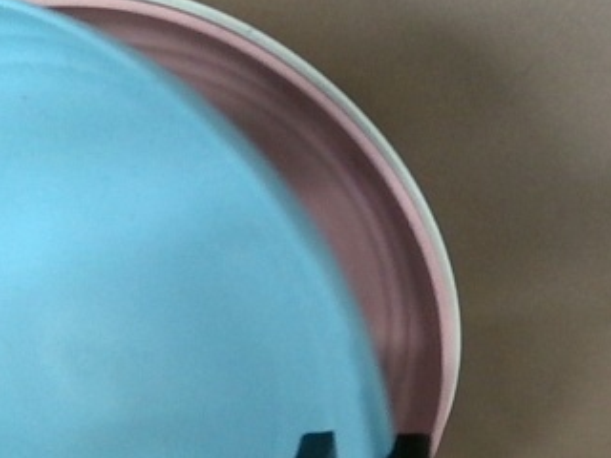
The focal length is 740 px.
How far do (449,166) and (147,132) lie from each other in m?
0.09

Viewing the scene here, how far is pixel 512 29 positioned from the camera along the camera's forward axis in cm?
19.2

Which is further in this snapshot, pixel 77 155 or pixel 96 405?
pixel 96 405

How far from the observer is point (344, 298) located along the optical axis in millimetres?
163

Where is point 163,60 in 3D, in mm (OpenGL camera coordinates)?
(-35, 43, -192)

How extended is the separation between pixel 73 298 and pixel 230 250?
47 mm

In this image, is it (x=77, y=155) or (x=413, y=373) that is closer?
(x=77, y=155)

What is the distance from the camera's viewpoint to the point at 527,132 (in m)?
0.20

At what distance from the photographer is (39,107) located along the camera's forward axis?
6.61 inches

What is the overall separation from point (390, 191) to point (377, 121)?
2.9 cm

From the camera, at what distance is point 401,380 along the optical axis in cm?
20.6

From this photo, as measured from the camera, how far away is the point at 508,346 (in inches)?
8.88

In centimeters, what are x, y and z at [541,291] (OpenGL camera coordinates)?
(7.1, -1.9, -21.6)

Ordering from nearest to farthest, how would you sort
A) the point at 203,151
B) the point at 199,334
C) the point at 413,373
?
the point at 203,151
the point at 199,334
the point at 413,373

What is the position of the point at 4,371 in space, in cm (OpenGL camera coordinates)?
(-7.7, -3.7, -20.4)

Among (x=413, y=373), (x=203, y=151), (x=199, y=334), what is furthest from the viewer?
(x=413, y=373)

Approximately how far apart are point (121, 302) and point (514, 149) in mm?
111

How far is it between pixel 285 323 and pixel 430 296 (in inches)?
1.82

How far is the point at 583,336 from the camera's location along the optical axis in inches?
8.61

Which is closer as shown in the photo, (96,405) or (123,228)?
(123,228)

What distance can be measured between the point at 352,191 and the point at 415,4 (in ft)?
0.18

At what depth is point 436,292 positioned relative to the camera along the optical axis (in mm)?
195

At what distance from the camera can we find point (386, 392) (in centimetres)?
20.7
